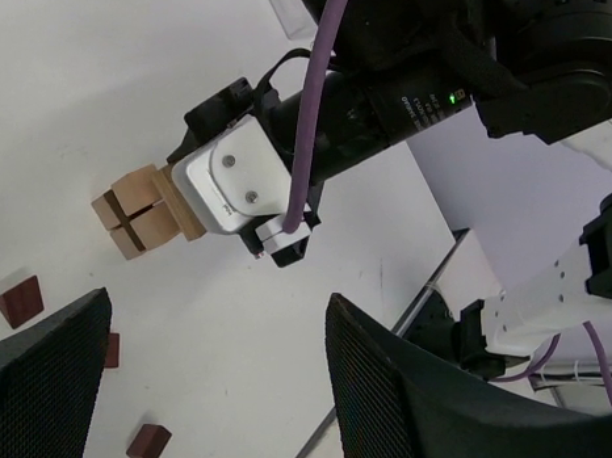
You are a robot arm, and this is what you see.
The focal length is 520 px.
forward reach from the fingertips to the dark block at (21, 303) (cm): 12.8
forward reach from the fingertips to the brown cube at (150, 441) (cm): 5.6
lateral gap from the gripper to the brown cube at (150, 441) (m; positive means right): -0.064
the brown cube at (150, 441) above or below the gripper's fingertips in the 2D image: below
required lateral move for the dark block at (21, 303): left
